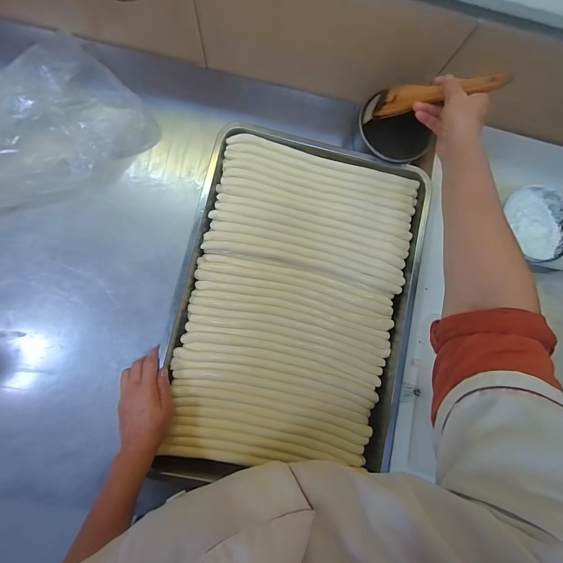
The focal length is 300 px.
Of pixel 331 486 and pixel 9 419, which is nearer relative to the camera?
pixel 331 486

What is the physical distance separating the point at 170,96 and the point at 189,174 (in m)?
0.17

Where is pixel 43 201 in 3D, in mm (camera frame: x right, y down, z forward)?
(-418, -141, 524)

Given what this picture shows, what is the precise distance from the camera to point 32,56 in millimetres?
503

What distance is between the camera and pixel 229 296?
52.2 centimetres

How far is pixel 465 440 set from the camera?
0.22m

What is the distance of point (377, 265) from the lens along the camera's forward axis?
532 mm

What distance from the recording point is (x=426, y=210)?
530mm

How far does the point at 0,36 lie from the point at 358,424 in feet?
3.41

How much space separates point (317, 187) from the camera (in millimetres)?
531

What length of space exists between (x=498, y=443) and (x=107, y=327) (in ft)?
1.78

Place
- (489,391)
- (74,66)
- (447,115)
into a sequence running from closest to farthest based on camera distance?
(489,391), (447,115), (74,66)

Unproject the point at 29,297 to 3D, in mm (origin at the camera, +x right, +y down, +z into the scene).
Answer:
(-436, 28, 515)

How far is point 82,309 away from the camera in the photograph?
20.40 inches

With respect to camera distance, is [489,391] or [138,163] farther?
[138,163]

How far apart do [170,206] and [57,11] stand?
0.40m

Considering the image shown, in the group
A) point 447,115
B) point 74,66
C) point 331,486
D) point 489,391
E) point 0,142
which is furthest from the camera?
point 74,66

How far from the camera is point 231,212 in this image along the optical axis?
20.35 inches

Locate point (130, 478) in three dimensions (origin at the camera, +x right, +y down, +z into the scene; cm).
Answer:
(-19.2, 25.1, 37.9)

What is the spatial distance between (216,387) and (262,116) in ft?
1.75

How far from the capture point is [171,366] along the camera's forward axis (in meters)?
0.48

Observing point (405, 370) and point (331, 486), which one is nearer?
point (331, 486)

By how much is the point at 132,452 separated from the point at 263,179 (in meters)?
0.46
